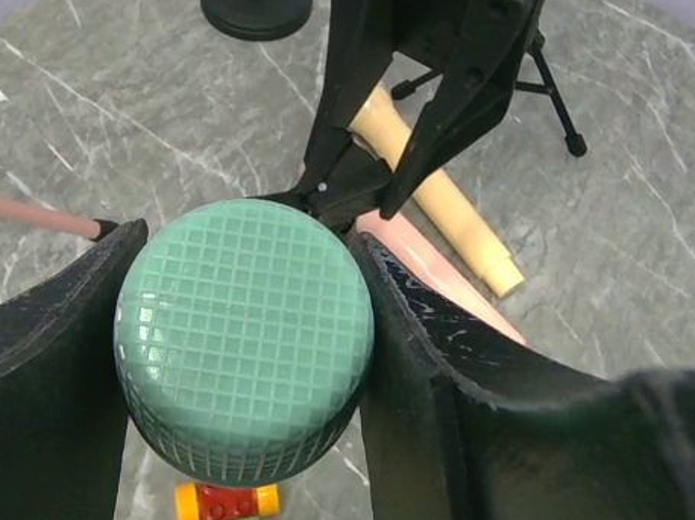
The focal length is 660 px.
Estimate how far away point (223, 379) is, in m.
0.09
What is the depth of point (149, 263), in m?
0.10
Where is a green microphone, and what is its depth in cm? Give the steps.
Pixel: (242, 310)
Endpoints: (118, 304), (362, 380)
Span in the image = √((362 − 118)² + (380 − 304)²) = 256 px
Real span ≈ 3.6 cm
Distance from the camera = focal length × real span ÷ span in the image = 660 × 3.6 ÷ 256 = 9.3 cm
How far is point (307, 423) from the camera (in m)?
0.09
